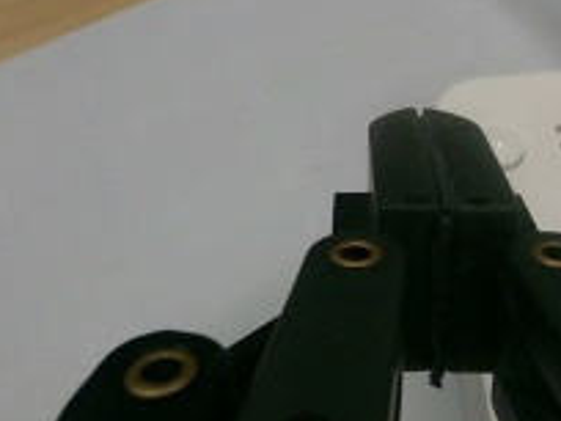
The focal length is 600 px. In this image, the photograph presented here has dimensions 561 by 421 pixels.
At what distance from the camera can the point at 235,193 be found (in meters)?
0.22

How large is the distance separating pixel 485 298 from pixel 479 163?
21 millimetres

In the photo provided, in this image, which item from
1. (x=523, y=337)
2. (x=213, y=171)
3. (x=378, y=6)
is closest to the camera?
(x=523, y=337)

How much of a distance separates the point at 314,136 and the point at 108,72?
0.342ft

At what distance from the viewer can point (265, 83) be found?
253 millimetres

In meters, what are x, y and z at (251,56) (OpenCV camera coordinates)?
(-0.012, -0.068, 0.266)

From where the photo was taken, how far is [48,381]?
0.638 ft

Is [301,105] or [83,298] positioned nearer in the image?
[83,298]

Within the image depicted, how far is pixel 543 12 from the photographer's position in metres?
0.25

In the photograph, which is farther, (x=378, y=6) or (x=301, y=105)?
(x=378, y=6)

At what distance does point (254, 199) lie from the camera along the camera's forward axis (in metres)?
0.22

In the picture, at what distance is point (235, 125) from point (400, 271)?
17.9 cm

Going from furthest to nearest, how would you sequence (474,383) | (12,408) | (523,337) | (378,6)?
1. (378,6)
2. (12,408)
3. (474,383)
4. (523,337)

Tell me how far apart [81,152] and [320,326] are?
20.5cm

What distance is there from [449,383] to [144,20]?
221 millimetres

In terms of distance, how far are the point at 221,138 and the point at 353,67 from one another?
0.06m

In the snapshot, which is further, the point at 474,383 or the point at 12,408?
the point at 12,408

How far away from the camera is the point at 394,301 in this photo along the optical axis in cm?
6.7

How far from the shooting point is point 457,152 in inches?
3.56

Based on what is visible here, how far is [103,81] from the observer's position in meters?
0.27

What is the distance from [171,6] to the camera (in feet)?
0.97

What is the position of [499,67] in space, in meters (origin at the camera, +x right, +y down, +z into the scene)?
(0.090, -0.059, 0.234)

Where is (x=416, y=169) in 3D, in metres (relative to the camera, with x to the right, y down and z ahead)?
(0.021, -0.006, 0.088)
